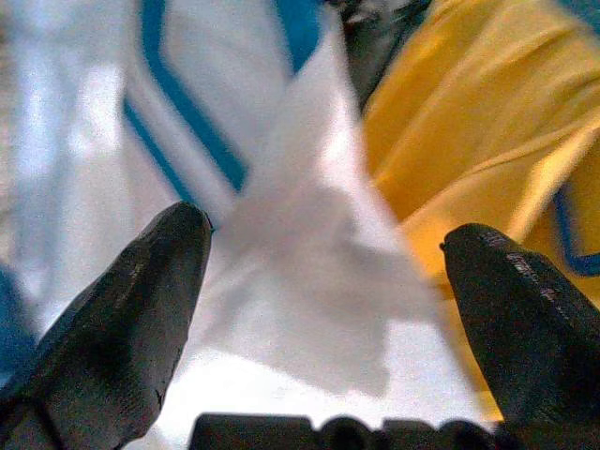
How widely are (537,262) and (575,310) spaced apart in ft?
0.039

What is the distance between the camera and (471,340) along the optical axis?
9.6 cm

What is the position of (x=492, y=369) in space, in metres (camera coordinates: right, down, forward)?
(0.043, 0.033, 0.084)

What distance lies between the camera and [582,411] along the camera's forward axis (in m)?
0.062

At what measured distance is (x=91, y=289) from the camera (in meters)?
0.064

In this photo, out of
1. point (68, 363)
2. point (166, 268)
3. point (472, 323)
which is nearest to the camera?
point (68, 363)

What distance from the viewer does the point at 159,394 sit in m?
0.077

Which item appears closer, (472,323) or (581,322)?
(581,322)

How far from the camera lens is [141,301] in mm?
66

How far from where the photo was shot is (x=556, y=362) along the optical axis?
66 millimetres

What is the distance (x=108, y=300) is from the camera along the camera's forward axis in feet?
0.203

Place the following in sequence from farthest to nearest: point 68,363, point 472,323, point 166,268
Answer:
point 472,323 → point 166,268 → point 68,363

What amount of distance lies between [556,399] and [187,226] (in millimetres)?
79

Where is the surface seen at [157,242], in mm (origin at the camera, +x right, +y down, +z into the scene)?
(-29, 4, 78)

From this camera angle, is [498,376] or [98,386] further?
[498,376]

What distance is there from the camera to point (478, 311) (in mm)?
90

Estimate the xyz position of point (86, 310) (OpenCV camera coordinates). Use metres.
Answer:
(-0.034, 0.014, 0.060)

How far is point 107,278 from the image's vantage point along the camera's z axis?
0.066 m

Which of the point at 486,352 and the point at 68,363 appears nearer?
the point at 68,363

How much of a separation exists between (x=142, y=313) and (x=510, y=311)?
71 millimetres

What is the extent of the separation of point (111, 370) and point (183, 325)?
0.086 feet
